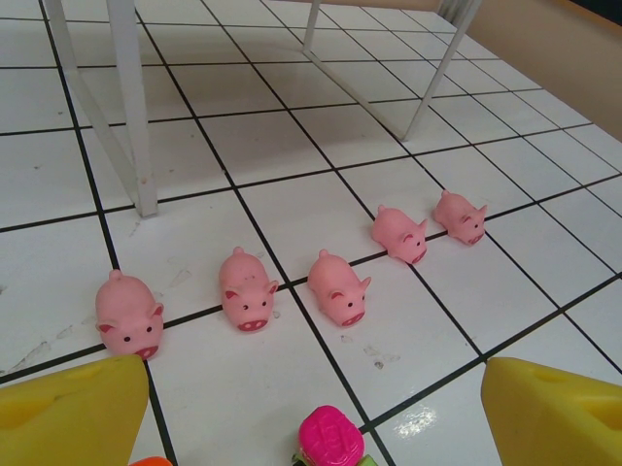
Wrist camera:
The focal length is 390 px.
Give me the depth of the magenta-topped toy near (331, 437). approximately 0.173 m
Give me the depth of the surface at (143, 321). approximately 0.198 m
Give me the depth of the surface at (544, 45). approximately 0.677 m
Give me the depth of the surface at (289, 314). approximately 0.249 m
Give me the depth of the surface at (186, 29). approximately 0.479 m
